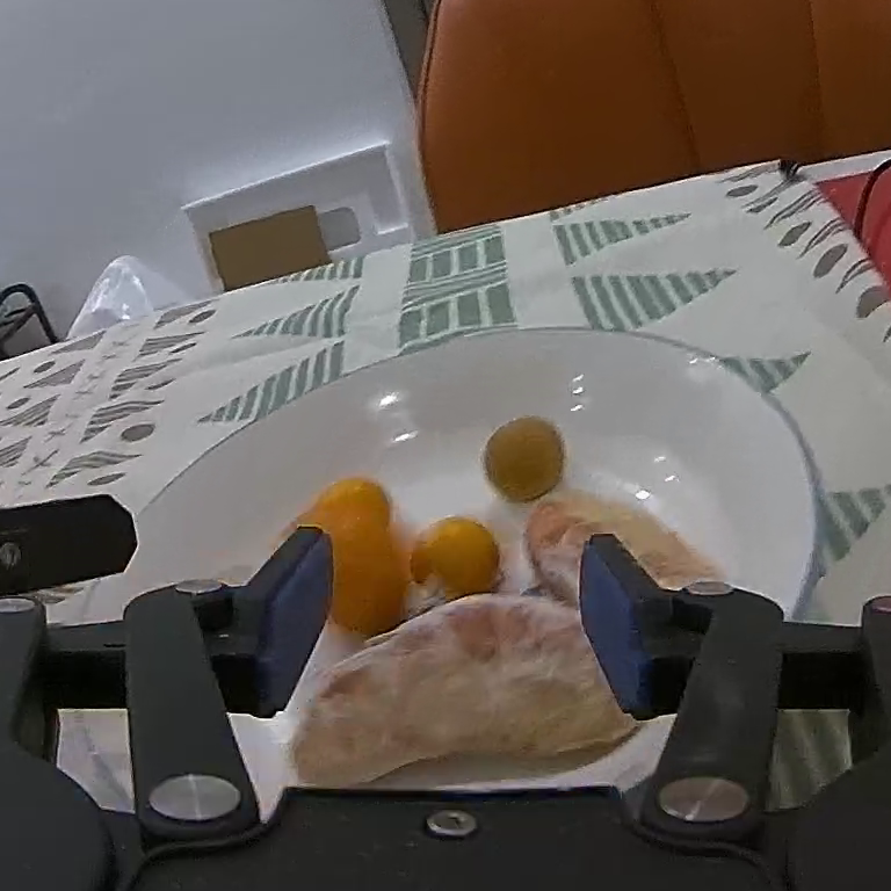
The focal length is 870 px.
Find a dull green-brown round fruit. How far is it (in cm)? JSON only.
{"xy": [527, 453], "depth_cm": 26.7}
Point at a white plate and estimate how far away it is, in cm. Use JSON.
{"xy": [668, 432], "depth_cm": 25.2}
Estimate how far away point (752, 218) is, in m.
0.412
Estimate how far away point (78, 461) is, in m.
0.397
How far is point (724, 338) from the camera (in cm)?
32.9
